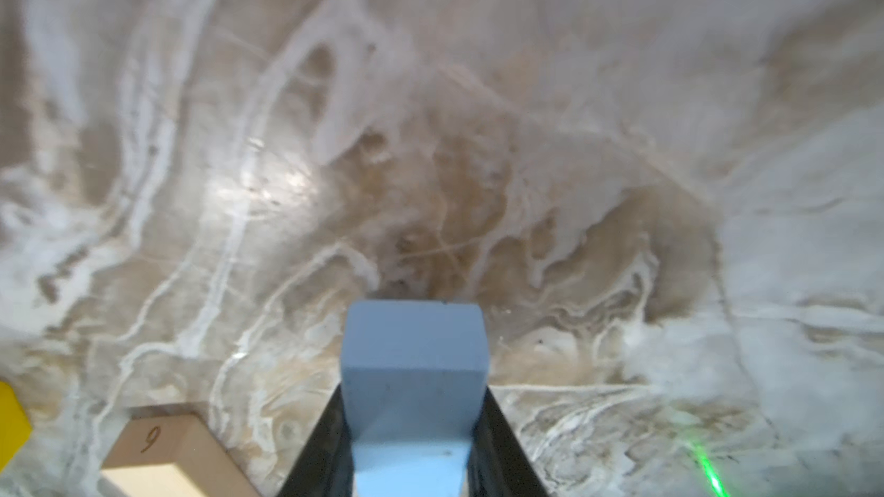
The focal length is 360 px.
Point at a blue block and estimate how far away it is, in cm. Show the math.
Pixel: (414, 345)
Edge pixels: (343, 399), (482, 402)
Apparent size = sqrt((482 - 343)**2 + (402 - 399)**2) = 139 px
Actual size ~ 2.8 cm
Distance = focal length * actual size / apparent size = 360 * 2.8 / 139 = 7.3 cm
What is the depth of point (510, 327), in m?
0.097
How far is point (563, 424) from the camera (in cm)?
12.1
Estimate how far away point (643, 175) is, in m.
0.074
